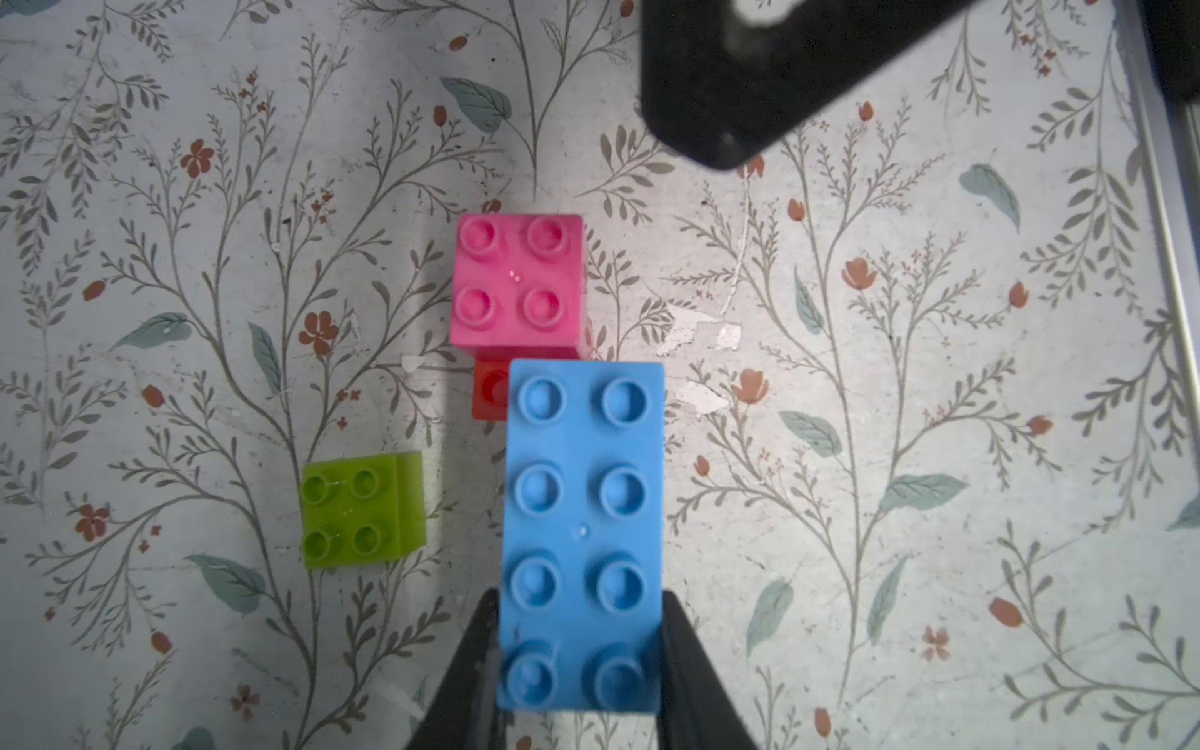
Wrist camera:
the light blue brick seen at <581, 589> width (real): 1.2 inches
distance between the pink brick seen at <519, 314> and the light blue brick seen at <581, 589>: 2.3 inches
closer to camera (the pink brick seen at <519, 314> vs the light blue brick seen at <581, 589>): the light blue brick
